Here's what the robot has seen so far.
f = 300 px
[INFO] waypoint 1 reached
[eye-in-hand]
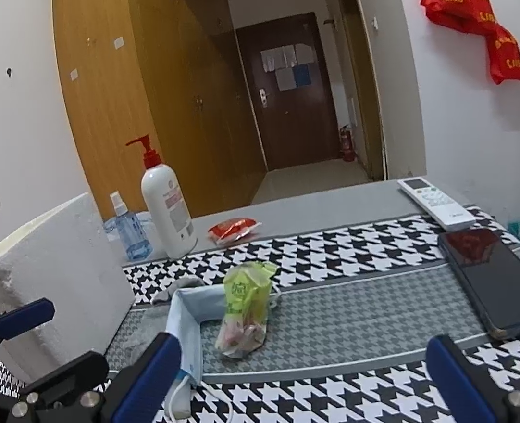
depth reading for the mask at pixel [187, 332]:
24.8 centimeters
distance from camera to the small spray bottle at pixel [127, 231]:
49.4 centimeters
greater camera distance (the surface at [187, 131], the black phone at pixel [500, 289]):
the surface at [187, 131]
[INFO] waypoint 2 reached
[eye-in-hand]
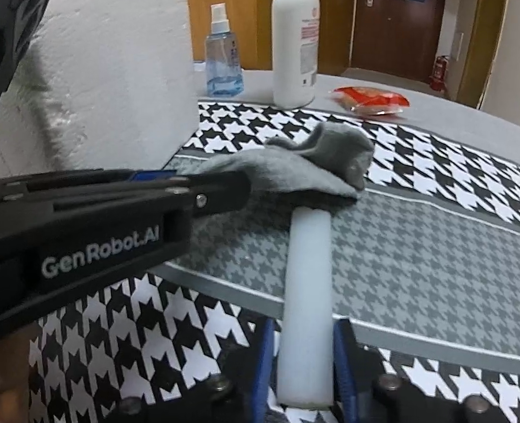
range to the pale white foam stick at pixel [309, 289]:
13.0 centimeters
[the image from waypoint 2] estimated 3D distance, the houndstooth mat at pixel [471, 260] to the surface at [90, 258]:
18.8 centimeters
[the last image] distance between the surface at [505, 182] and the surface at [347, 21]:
339.3 centimeters
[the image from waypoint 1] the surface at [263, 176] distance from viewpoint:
377.5 centimeters
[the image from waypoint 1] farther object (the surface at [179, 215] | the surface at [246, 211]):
the surface at [246, 211]
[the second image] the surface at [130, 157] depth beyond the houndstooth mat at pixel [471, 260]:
5.2 centimeters
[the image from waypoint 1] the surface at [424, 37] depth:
96.8 centimeters
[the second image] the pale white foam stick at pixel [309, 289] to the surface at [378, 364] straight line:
5.4 centimeters
